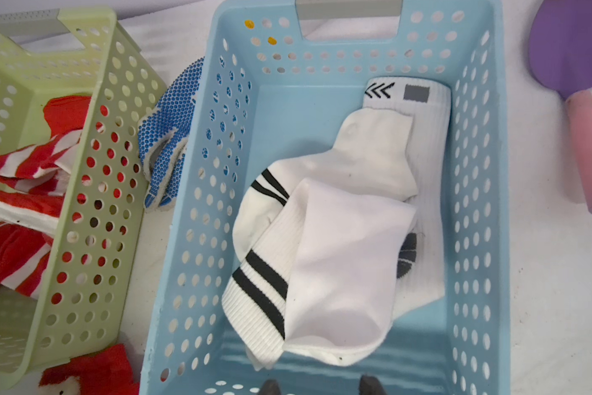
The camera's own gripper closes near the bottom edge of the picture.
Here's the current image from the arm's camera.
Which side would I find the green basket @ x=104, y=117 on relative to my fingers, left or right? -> left
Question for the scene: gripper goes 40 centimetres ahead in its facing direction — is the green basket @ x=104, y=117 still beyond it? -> nope
